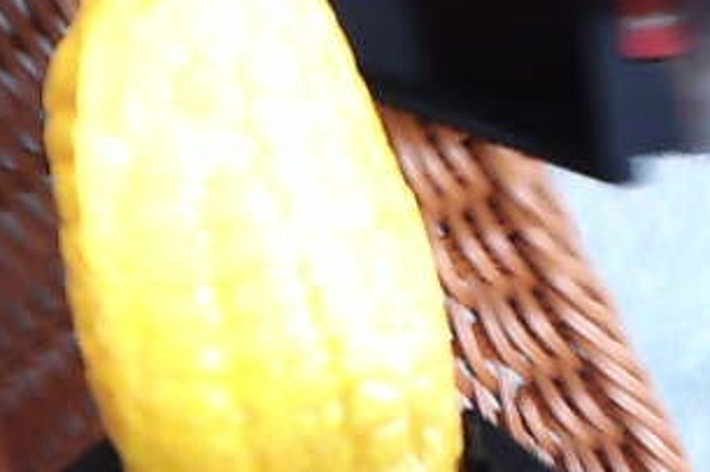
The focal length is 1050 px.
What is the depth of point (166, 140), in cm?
9.8
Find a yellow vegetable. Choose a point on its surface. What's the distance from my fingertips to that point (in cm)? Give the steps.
Where the fingertips would meet: at (308, 445), depth ≈ 13.3 cm
Yellow vegetable: at (257, 294), depth ≈ 10.0 cm
Forward = object depth - fingertip depth = 10.0 - 13.3 = -3.3 cm
Right of the fingertips ≈ -0.5 cm
Down from the fingertips ≈ -2.1 cm
Straight-line distance = √(forward² + right² + down²) = √((-3.3)² + (-0.5)² + (-2.1)²) = 3.9 cm
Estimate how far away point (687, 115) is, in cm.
17.4
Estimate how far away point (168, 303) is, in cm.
10.0
